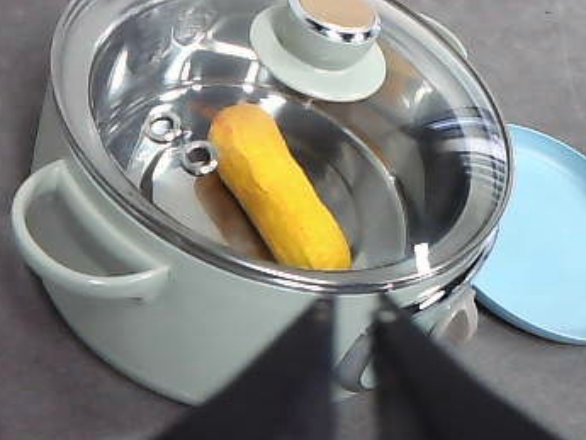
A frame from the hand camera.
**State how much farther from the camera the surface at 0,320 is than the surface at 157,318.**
It's 7.3 centimeters farther away.

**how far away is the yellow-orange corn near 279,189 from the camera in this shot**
It's 43.1 centimeters away.

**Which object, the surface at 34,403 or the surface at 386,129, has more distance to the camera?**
It would be the surface at 386,129.

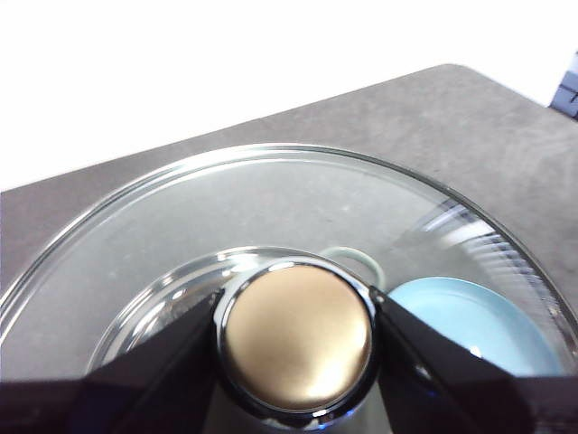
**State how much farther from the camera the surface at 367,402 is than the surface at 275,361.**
It's 9.6 centimeters farther away.

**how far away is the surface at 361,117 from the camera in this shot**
It's 80.2 centimeters away.

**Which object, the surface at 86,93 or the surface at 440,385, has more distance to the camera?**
It would be the surface at 86,93.

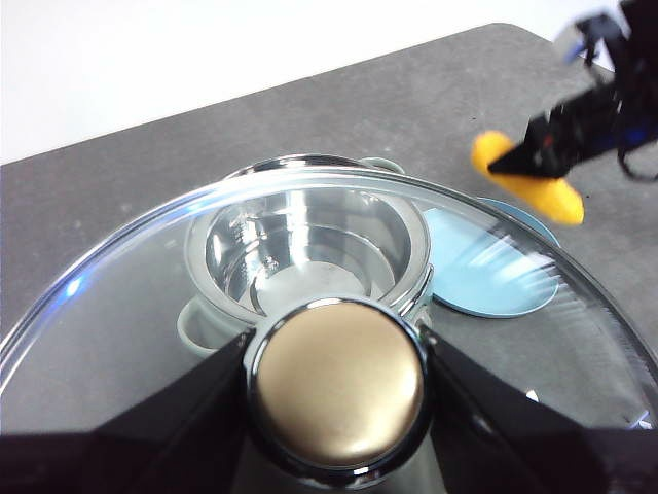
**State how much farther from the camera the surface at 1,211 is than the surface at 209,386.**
It's 56.1 centimeters farther away.

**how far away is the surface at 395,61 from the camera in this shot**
It's 98.2 centimeters away.

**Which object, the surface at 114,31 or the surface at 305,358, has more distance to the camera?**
It would be the surface at 114,31.

